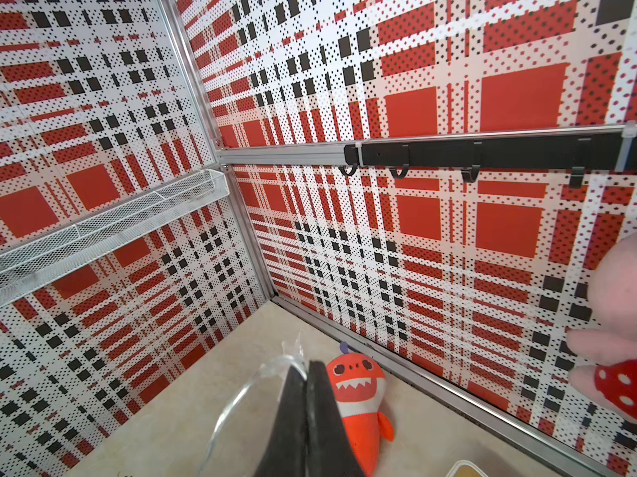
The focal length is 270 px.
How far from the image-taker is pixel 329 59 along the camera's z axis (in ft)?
1.31

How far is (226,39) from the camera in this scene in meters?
0.51

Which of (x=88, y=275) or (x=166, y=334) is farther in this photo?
(x=166, y=334)

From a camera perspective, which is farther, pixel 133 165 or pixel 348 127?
pixel 133 165

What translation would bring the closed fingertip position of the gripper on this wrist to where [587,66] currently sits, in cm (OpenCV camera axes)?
(24.1, -19.1, 15.2)

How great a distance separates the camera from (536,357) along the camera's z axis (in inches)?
17.27

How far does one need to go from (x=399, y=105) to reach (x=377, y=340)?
53.2 cm

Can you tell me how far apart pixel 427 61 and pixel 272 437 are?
0.38 m

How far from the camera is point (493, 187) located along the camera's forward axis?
1.143 feet

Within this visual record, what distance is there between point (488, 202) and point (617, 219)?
113mm

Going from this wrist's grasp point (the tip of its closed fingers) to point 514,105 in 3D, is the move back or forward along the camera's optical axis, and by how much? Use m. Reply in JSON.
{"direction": "forward", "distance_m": 0.197}

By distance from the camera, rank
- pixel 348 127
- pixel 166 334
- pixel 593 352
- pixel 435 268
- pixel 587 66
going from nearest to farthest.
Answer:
pixel 587 66 → pixel 593 352 → pixel 348 127 → pixel 435 268 → pixel 166 334

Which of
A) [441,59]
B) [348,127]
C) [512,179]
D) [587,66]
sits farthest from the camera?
[348,127]

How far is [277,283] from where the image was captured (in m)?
0.91

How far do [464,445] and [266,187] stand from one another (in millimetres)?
621

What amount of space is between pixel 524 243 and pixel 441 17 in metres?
0.27

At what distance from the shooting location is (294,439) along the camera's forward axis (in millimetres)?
65

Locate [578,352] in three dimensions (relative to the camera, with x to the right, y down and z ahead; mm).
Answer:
(256, 105, 280)

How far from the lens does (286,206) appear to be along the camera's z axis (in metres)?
0.66

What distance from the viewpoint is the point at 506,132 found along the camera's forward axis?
0.29m

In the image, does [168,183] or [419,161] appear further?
[168,183]

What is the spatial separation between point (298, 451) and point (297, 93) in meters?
0.49

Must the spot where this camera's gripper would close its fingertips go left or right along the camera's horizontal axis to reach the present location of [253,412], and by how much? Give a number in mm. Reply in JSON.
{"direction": "left", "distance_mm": 140}

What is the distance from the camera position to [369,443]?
0.45 metres

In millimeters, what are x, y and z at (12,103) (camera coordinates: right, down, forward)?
(-537, -220, 436)

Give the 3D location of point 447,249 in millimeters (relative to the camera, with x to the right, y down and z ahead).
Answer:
(204, 16, 440)

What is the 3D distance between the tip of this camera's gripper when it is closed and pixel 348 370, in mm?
459
